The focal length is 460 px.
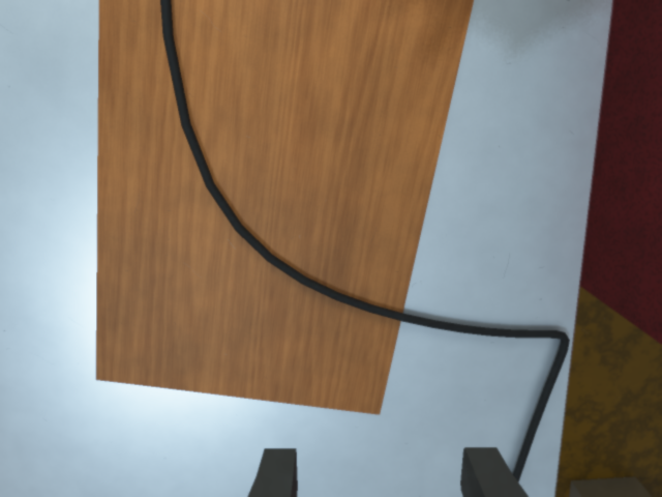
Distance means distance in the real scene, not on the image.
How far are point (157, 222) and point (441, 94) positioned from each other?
206 millimetres

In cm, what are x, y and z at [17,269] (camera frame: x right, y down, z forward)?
(-22.1, 1.5, 32.7)

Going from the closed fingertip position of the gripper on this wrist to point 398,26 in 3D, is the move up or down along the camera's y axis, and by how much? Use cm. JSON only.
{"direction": "up", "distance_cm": 18.4}

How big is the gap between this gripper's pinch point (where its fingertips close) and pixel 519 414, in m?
0.315

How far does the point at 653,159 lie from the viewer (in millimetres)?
766

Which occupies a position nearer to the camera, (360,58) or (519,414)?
(360,58)

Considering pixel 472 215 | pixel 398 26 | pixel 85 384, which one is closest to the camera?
pixel 398 26

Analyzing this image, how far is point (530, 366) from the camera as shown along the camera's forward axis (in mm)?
360

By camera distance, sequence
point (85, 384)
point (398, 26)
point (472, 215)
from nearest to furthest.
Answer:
point (398, 26), point (472, 215), point (85, 384)

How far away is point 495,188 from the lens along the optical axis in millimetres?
317

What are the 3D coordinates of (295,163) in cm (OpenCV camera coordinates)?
(-2.4, -5.6, 30.7)

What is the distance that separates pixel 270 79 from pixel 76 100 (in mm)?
124

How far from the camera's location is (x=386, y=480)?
0.391 m

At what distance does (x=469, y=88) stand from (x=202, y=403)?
0.984 ft

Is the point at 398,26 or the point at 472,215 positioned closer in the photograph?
the point at 398,26

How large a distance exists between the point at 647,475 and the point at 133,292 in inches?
65.76

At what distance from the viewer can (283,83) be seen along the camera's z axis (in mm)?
292

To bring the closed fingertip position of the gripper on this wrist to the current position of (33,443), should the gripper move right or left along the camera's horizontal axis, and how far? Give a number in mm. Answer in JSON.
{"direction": "left", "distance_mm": 249}

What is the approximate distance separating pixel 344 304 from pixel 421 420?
121 mm

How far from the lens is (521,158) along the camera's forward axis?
1.020 ft

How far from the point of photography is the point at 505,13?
28.4 centimetres

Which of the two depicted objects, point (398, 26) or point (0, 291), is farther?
point (0, 291)

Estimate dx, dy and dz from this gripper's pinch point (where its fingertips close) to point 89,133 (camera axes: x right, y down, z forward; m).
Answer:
(-0.167, -0.123, 0.195)

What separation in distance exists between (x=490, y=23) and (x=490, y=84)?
36mm

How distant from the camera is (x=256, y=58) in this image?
287mm

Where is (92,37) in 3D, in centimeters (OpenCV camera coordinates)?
(-14.5, -12.8, 28.3)

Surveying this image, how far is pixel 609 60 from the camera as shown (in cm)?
86.4
